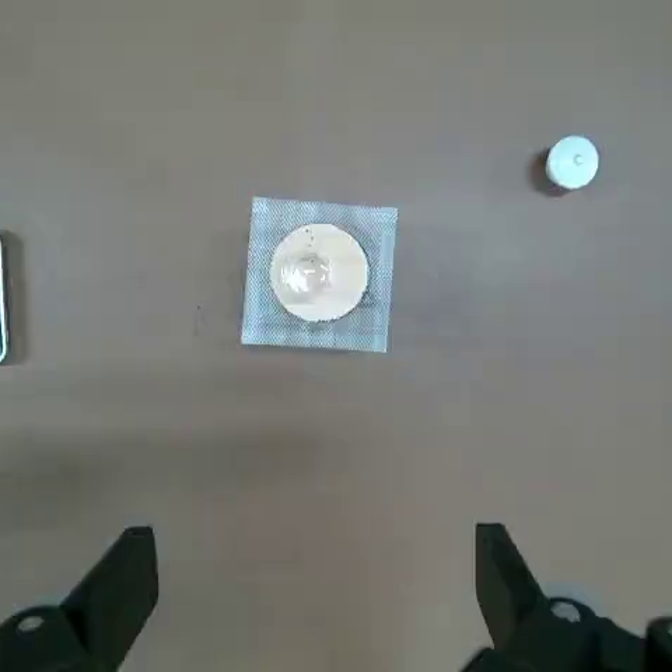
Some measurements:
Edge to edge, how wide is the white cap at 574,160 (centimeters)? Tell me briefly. Just about 5.2 cm.
